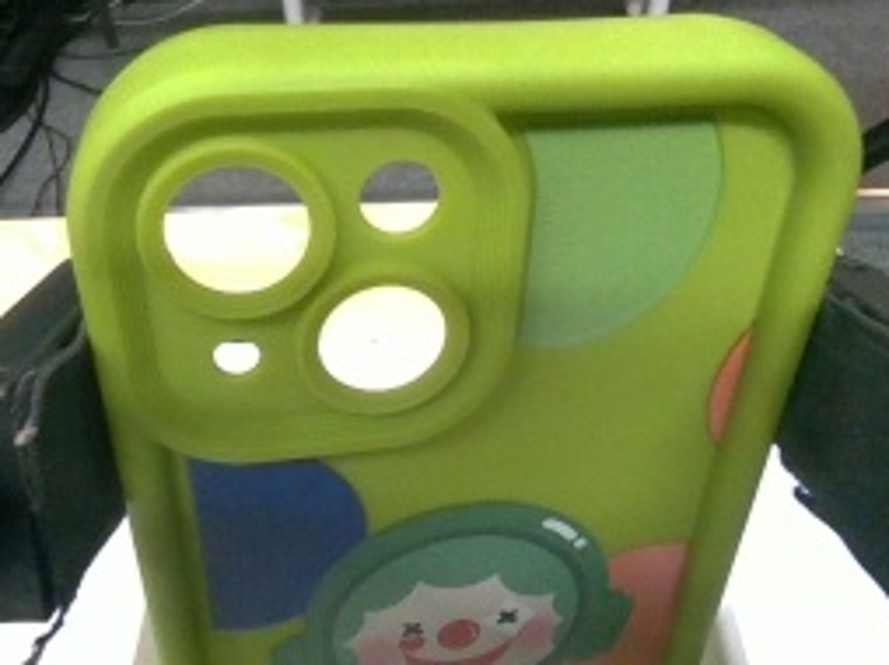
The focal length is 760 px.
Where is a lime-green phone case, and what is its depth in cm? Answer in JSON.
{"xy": [446, 484], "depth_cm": 8.4}
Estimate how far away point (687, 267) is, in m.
0.076
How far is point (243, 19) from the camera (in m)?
1.790
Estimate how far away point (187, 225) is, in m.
0.366
